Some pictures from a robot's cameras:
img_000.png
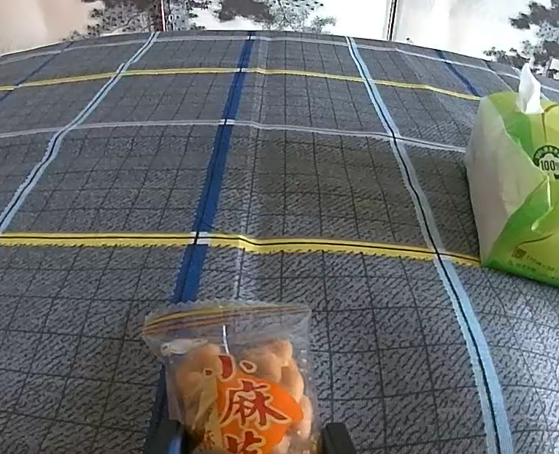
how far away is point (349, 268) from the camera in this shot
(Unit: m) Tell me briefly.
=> It's roughly 0.178 m from the lens.
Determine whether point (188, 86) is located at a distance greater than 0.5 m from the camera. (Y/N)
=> N.
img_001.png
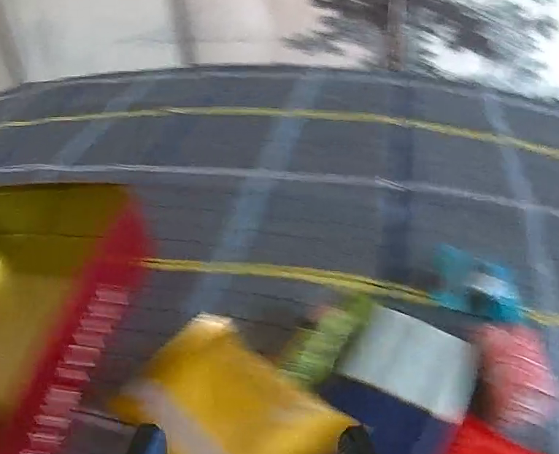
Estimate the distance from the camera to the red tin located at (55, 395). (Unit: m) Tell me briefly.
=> I'd estimate 0.175 m.
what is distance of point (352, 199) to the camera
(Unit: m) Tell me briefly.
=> The camera is 0.314 m from point (352, 199).
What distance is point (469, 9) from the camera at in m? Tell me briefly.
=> Approximately 0.817 m.
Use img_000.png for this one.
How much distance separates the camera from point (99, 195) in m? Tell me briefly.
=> 0.212 m from the camera.
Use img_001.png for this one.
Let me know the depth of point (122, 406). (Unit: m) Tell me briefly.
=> It's 0.190 m away.
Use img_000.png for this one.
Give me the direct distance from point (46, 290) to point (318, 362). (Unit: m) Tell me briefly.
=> 0.110 m or so.
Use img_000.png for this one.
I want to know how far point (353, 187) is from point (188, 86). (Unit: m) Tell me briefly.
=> approx 0.170 m
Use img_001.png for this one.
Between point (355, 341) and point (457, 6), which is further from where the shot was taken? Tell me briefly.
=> point (457, 6)
